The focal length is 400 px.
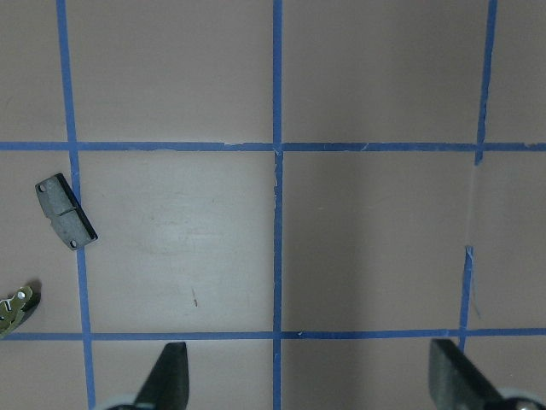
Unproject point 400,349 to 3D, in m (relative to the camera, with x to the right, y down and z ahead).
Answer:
(0.164, 0.187, 0.517)

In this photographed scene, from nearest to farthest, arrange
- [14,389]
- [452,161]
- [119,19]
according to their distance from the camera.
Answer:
1. [119,19]
2. [452,161]
3. [14,389]

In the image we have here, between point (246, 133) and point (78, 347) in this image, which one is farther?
point (78, 347)

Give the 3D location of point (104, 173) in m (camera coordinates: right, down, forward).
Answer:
(-0.203, -0.039, 0.469)

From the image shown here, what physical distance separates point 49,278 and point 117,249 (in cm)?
9.3

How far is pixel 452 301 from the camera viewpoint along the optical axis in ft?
1.665

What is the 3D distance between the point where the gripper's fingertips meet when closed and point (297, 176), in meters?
0.330

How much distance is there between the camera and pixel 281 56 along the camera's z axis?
17.84 inches

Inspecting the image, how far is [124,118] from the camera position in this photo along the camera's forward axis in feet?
1.508

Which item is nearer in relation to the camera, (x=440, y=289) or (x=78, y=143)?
(x=78, y=143)

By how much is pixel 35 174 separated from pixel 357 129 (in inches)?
15.13

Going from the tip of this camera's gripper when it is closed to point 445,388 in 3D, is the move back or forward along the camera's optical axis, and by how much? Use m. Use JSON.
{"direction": "back", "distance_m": 0.030}

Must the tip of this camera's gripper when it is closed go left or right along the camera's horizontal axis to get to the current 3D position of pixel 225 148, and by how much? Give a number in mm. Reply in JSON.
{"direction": "left", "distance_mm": 71}

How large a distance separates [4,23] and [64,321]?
1.168 feet

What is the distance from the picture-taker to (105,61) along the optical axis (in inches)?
17.66

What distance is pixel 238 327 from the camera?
1.659 feet

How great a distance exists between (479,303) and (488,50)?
1.018ft

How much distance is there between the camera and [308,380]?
0.520m

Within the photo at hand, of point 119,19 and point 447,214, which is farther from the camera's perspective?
point 447,214

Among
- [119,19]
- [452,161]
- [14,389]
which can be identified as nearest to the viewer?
[119,19]

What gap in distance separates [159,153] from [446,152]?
342mm

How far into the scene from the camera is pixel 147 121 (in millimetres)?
461

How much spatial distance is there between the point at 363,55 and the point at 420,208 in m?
0.195

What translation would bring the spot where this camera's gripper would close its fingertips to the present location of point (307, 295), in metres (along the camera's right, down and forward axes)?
(0.028, 0.056, 0.341)

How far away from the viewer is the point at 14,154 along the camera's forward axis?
1.518ft

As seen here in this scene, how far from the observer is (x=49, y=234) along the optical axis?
479mm

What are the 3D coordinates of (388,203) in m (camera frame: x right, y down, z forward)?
(0.139, -0.004, 0.484)
